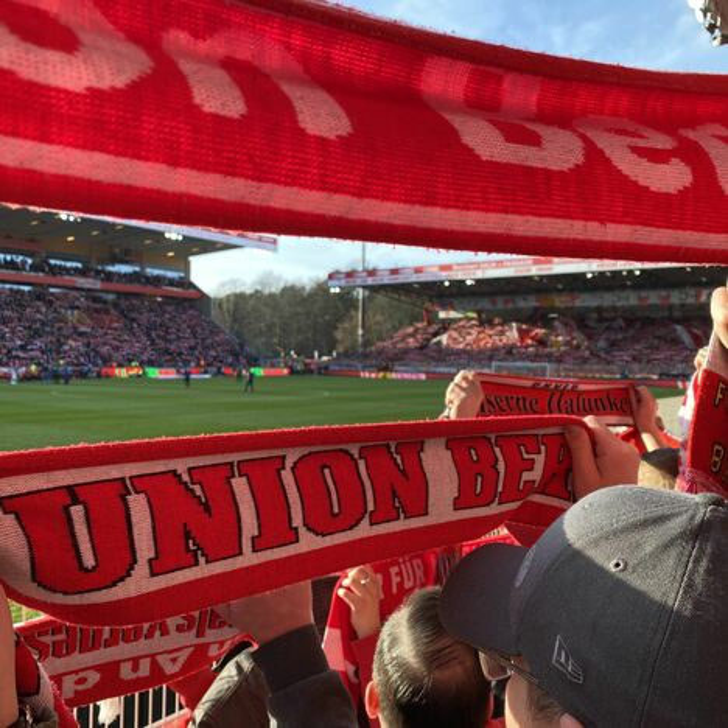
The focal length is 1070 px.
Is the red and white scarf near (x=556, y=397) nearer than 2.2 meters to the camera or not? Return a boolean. false
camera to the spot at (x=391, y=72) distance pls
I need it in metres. 2.70
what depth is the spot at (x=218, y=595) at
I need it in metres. 2.66
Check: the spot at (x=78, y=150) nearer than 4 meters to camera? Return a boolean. true
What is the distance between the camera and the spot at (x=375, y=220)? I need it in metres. 2.60
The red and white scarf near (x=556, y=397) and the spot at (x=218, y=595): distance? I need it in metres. 2.39
